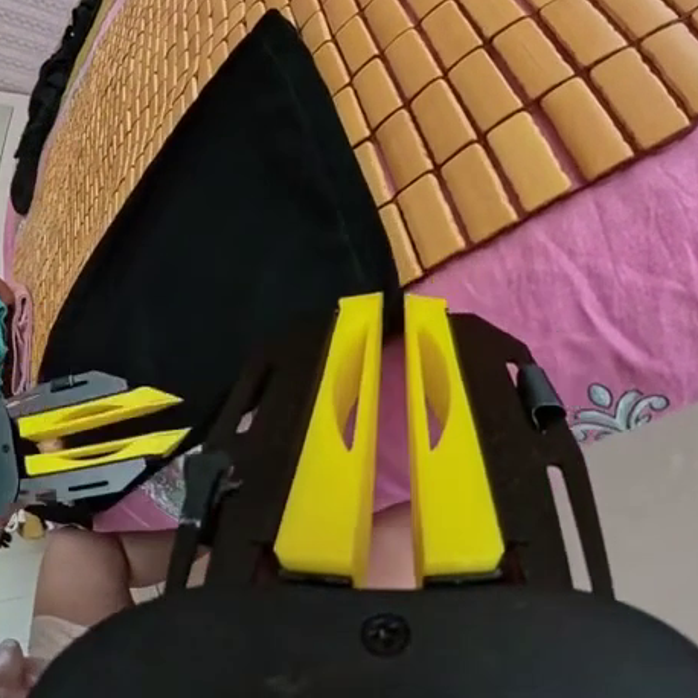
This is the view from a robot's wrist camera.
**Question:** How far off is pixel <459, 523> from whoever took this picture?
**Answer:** ~65 millimetres.

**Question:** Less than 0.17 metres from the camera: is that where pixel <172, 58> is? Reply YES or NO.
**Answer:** NO.

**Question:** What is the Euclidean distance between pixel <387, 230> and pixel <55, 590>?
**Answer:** ~829 millimetres.

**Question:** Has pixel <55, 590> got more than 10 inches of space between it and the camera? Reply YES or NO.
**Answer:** YES.

